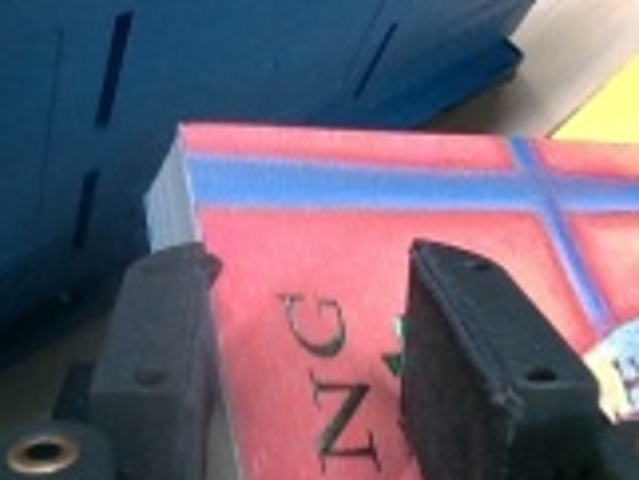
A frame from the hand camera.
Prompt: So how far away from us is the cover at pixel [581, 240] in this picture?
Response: 13.9 cm

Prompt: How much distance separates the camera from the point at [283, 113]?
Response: 18.9 cm

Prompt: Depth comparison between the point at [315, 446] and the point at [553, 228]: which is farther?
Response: the point at [553, 228]

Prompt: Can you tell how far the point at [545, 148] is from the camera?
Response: 14.5 cm

